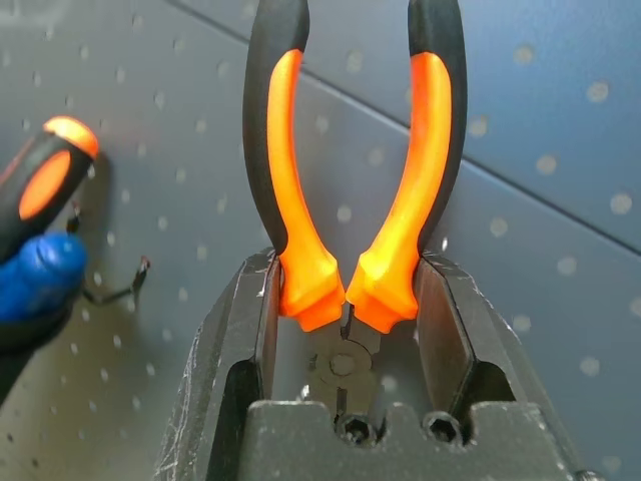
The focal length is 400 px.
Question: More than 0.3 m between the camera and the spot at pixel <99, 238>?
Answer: No

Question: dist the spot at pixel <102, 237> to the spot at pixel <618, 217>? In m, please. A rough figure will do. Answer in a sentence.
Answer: The actual distance between the spot at pixel <102, 237> and the spot at pixel <618, 217> is close to 0.22 m.

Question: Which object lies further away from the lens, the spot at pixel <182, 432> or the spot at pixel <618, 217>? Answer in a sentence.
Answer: Between the spot at pixel <182, 432> and the spot at pixel <618, 217>, the greater distance from the camera belongs to the spot at pixel <618, 217>.

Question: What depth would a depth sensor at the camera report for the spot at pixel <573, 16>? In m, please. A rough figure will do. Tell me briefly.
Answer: The spot at pixel <573, 16> sits 0.12 m from the camera.

